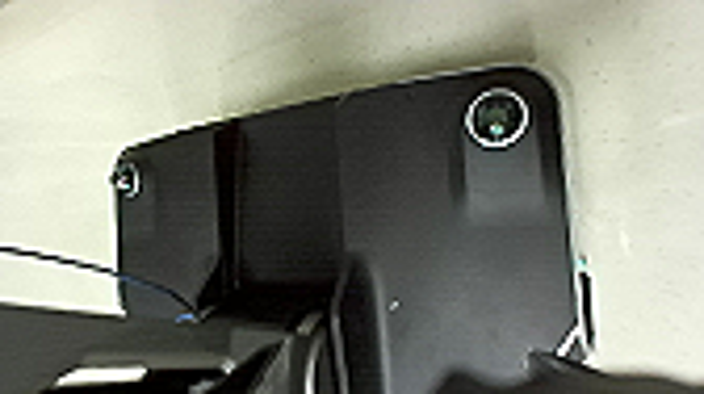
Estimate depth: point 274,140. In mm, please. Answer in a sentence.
Seen from the camera, point 274,140 lies at a depth of 530mm.
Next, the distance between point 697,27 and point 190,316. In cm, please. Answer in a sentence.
The 3D distance between point 697,27 and point 190,316 comes to 79.4cm.
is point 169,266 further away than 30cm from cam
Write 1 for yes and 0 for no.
1
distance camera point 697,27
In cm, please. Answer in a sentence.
The depth of point 697,27 is 50.9cm.
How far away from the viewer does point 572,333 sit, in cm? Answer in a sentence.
The camera is separated from point 572,333 by 33.6cm.
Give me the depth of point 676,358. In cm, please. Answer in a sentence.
Measured from the camera, point 676,358 is 54.5cm away.
